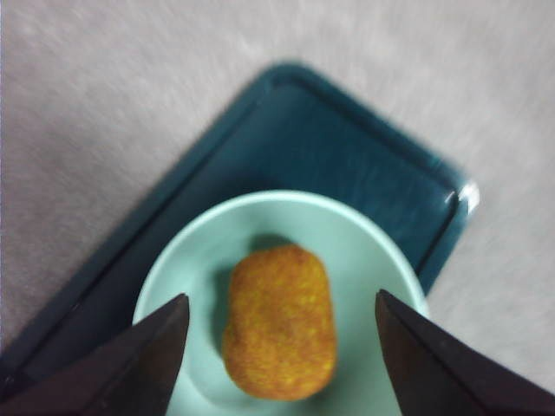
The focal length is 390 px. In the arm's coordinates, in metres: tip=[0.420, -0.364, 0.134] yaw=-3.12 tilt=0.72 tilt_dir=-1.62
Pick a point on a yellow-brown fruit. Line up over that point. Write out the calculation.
Yellow-brown fruit: pixel (279, 322)
Where the gripper would land: (278, 319)
Offset right in the picture ≈ 0.000 m
Offset up in the picture ≈ -0.002 m
Picture right, in the arm's axes = (cos(yaw), sin(yaw)) = (cos(-3.12), sin(-3.12)) = (-1.000, -0.022)
Picture up, in the arm's axes = (-sin(yaw), cos(yaw)) = (0.022, -1.000)
Move = offset right * picture right + offset up * picture up = 0.000 * (-1.000, -0.022) + (-0.002) * (0.022, -1.000) = (0.000, 0.002) m
Goal = tip + move = (0.420, -0.364) + (0.000, 0.002) = (0.420, -0.362) m
Distance to move = sqrt(0.000^2 + 0.002^2) = 0.002 m
Already lined up (within 0.02 m)? 0.002 < 0.02, so yes
